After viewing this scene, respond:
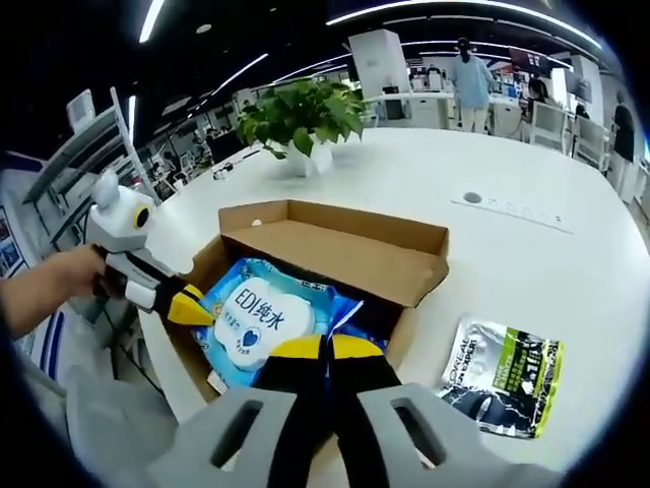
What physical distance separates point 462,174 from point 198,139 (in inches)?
275.26

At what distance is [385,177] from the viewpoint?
503 mm

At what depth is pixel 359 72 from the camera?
13.899ft

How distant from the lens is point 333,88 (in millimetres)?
479

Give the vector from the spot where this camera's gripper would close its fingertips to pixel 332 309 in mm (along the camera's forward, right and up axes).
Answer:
(6, -7, 11)

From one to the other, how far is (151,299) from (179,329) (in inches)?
3.95

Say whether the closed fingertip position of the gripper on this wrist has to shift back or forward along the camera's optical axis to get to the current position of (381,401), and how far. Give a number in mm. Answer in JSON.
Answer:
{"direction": "back", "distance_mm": 77}

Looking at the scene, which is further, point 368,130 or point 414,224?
point 368,130

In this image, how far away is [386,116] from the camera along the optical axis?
13.027 ft

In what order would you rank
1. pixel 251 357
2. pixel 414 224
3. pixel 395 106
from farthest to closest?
1. pixel 395 106
2. pixel 414 224
3. pixel 251 357

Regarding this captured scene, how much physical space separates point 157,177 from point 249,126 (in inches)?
222.15

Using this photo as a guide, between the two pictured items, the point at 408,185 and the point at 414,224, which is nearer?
the point at 414,224

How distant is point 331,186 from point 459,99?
2.45 meters

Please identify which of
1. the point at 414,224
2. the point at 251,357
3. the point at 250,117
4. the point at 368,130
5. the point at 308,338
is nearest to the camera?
the point at 308,338

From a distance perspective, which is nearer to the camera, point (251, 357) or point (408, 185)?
point (251, 357)

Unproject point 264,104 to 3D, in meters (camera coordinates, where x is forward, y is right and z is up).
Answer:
(0.439, -0.153, 0.339)

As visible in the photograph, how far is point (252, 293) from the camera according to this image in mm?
183

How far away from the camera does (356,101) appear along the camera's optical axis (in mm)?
541

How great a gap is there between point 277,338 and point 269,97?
1.782 ft

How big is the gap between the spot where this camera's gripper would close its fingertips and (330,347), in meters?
0.03

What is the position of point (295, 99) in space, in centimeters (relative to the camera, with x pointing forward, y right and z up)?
(43.3, -7.5, 34.2)

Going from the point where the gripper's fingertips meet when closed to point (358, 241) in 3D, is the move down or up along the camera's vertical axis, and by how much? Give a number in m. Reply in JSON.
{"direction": "up", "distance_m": 0.054}

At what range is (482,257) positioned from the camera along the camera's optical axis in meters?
0.25

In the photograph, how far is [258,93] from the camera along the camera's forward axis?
536.1 centimetres

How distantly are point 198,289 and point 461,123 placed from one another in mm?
2930

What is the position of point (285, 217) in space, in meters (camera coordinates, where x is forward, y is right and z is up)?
(0.417, -0.080, 0.046)

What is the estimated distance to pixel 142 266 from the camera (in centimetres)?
17.6
